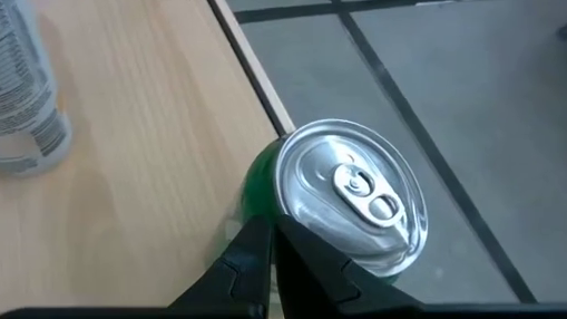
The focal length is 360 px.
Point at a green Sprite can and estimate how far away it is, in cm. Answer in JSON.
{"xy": [330, 177], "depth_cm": 11.7}
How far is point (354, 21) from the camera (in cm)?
168.3
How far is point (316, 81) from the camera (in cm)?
147.1
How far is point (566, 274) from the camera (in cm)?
132.7
